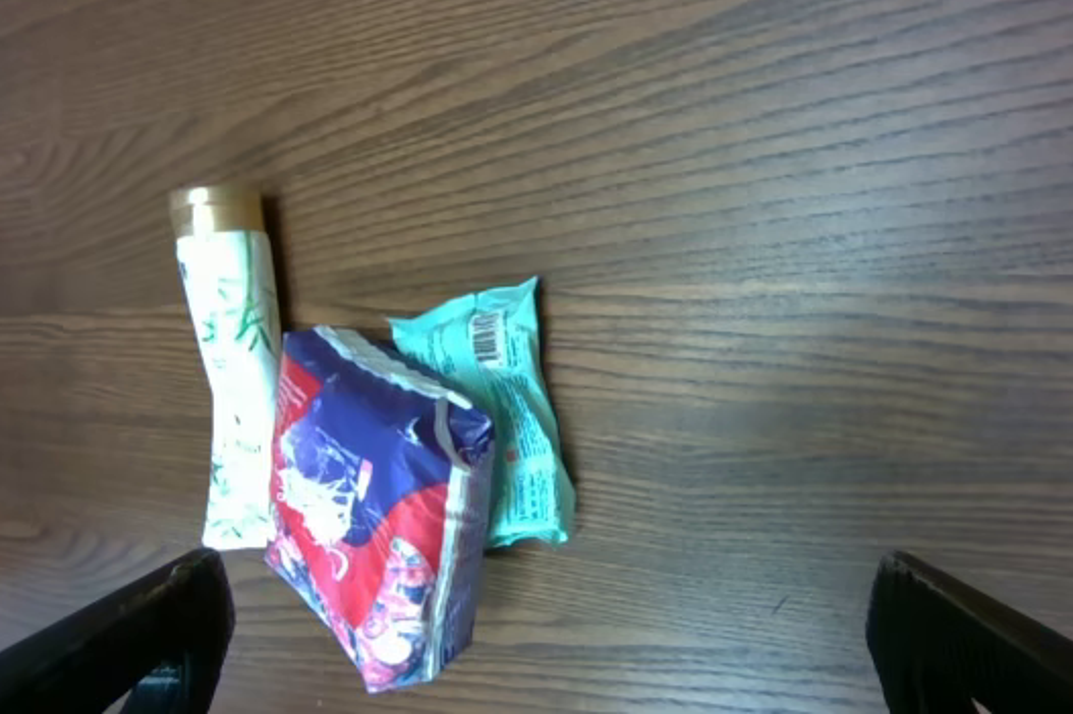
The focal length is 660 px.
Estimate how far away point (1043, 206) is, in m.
0.242
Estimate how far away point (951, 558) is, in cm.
26.0
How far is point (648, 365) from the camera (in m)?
0.305
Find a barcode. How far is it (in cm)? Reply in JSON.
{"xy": [485, 324], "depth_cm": 31.0}
